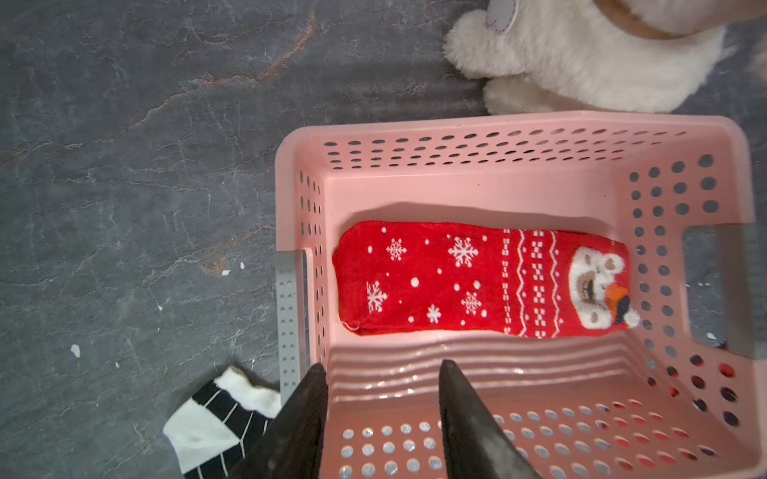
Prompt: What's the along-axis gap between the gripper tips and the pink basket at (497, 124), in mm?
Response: 107

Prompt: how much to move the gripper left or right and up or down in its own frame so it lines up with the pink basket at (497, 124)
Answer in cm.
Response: right: 6.9, up: 6.8

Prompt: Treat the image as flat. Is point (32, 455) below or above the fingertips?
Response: below

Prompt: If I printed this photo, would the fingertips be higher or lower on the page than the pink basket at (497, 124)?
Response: lower

